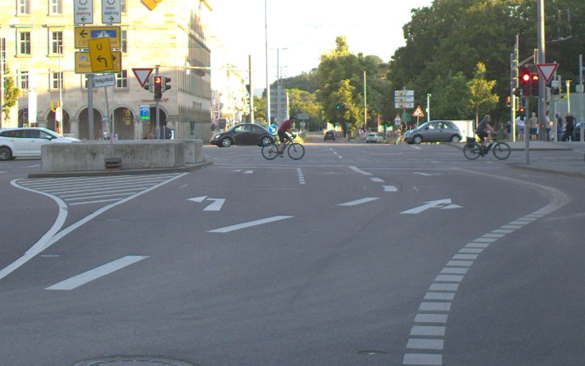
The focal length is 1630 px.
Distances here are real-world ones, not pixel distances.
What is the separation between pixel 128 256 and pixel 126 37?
33.3 m

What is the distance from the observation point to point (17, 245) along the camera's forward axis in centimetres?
1889

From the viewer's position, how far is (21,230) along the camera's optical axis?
21.1 metres

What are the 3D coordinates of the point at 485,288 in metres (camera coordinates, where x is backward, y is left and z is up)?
(-15.20, -1.79, -0.97)

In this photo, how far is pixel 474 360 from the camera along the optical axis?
436 inches

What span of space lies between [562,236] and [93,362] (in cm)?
1113

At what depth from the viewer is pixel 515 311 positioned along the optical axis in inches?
539

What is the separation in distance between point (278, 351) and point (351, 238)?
8813mm

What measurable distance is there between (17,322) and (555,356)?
4136 millimetres

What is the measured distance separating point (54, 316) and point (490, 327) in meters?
3.47

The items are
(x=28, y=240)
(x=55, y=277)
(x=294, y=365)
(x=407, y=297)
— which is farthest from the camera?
(x=28, y=240)

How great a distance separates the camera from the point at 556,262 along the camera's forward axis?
17.6m

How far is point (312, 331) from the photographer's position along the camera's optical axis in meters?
12.3

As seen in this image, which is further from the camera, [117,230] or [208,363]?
[117,230]

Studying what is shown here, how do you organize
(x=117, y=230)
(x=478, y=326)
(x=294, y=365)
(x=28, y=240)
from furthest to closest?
(x=117, y=230), (x=28, y=240), (x=478, y=326), (x=294, y=365)

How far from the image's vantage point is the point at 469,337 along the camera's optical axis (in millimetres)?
12116

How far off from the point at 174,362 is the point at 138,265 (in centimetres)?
595

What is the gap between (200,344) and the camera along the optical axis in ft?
38.1

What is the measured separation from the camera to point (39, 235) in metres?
20.3

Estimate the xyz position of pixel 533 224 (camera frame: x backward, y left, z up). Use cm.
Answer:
(-2237, -329, -56)

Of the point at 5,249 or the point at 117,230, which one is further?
the point at 117,230

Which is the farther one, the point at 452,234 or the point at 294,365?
the point at 452,234

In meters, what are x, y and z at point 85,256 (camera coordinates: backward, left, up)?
(-17.82, 2.26, -0.80)
